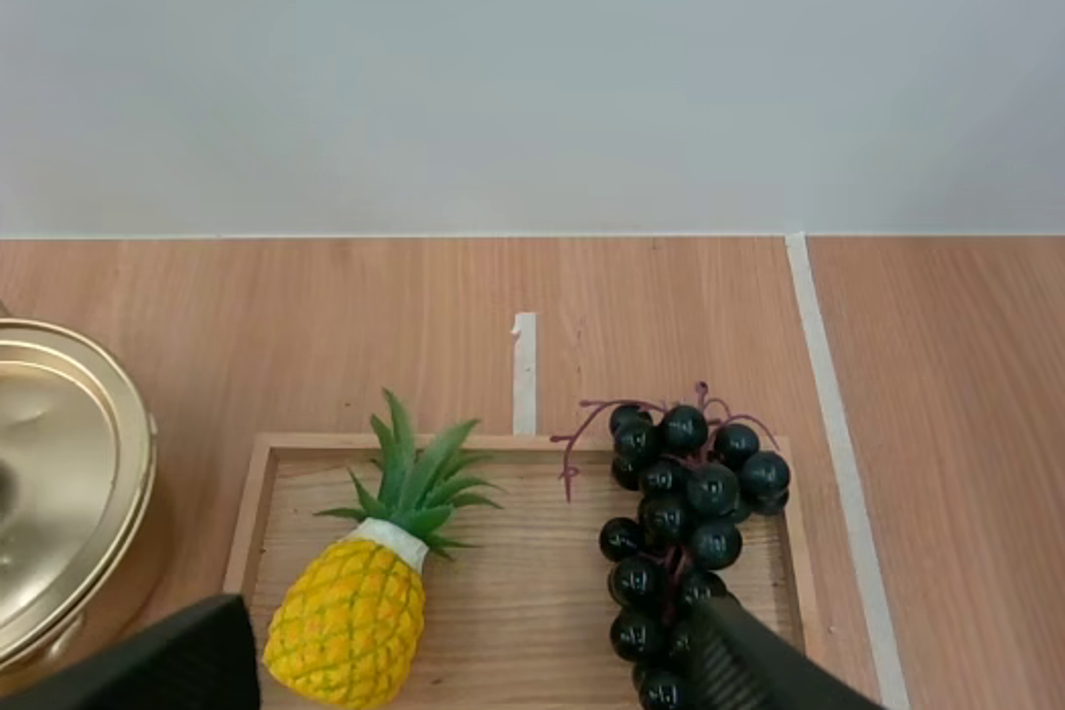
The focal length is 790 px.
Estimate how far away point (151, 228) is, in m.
0.470
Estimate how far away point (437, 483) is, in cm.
34.5
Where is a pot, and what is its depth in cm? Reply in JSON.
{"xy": [31, 451], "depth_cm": 32.4}
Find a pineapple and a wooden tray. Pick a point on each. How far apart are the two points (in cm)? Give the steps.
Pineapple: pixel (345, 629), depth ≈ 29.4 cm
Wooden tray: pixel (518, 704), depth ≈ 33.6 cm
Difference across the image ≈ 7.6 cm
Depth difference = 33.6 - 29.4 = 4.2 cm
Straight-line distance = sqrt(difference across the image^2 + depth difference^2) = sqrt(7.6^2 + 4.2^2) = 8.7 cm
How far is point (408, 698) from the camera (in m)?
0.337
